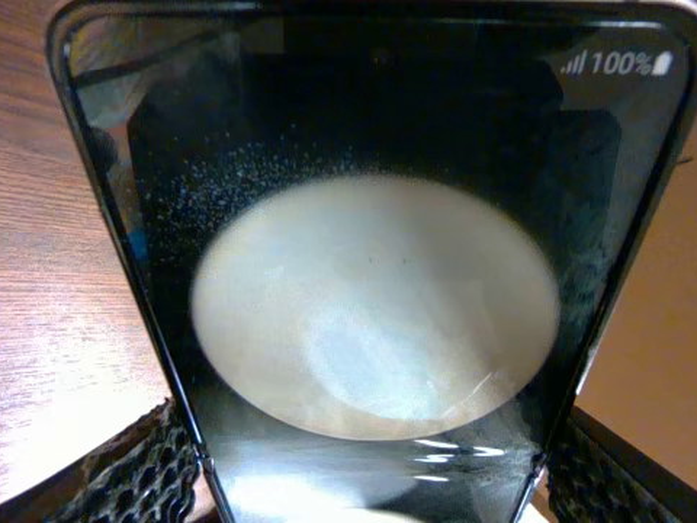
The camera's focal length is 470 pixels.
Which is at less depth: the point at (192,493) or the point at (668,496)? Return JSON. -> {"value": "point at (668,496)"}
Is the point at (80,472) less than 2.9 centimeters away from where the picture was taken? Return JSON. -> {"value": false}
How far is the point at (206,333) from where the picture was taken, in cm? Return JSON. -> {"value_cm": 7.7}
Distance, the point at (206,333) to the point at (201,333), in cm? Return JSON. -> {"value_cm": 0.1}
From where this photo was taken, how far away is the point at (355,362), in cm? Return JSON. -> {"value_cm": 7.7}
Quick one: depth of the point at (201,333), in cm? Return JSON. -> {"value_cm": 7.7}
